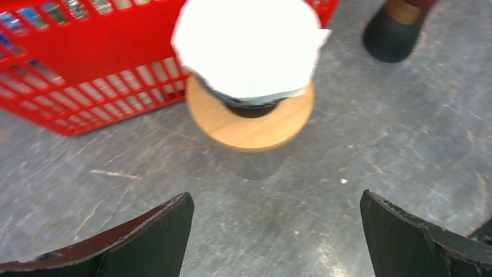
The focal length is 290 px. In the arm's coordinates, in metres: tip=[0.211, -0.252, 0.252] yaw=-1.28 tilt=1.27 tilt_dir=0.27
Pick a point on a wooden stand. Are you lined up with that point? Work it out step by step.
Wooden stand: pixel (253, 135)
Spot straight below the gripper: (264, 250)
Offset right in the picture ≈ -0.015 m
Offset up in the picture ≈ 0.085 m
Picture right, in the arm's axes = (cos(yaw), sin(yaw)) = (cos(-1.28), sin(-1.28)) = (0.287, -0.958)
Picture up, in the arm's axes = (-sin(yaw), cos(yaw)) = (0.958, 0.287)
Move = offset right × picture right + offset up × picture up = -0.015 × (0.287, -0.958) + 0.085 × (0.958, 0.287) = (0.077, 0.039) m
Goal = tip + move = (0.211, -0.252) + (0.077, 0.039) = (0.288, -0.213) m
Distance to move = √(0.077² + 0.039²) = 0.086 m
Lined up (within 0.02 m)? 0.086 ≥ 0.02, so no
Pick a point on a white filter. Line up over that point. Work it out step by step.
White filter: pixel (249, 42)
Spot straight below the gripper: (264, 250)
Offset right in the picture ≈ -0.019 m
Offset up in the picture ≈ 0.117 m
Picture right, in the arm's axes = (cos(yaw), sin(yaw)) = (cos(-1.28), sin(-1.28)) = (0.287, -0.958)
Picture up, in the arm's axes = (-sin(yaw), cos(yaw)) = (0.958, 0.287)
Move = offset right × picture right + offset up × picture up = -0.019 × (0.287, -0.958) + 0.117 × (0.958, 0.287) = (0.107, 0.052) m
Goal = tip + move = (0.211, -0.252) + (0.107, 0.052) = (0.318, -0.200) m
Distance to move = √(0.107² + 0.052²) = 0.119 m
Already lined up (within 0.02 m)? 0.119 ≥ 0.02, so no
